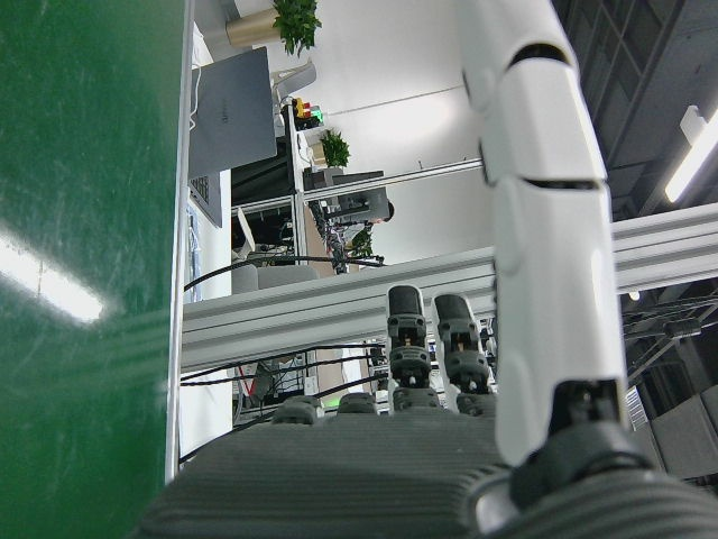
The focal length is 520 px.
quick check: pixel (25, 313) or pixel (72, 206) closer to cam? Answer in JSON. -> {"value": "pixel (25, 313)"}
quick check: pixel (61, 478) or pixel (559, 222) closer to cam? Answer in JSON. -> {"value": "pixel (559, 222)"}
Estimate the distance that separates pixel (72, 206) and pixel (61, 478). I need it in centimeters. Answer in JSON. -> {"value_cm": 12.6}
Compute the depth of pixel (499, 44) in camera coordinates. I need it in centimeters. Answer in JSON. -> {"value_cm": 8.2}
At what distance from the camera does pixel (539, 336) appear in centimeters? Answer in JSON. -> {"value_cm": 6.9}
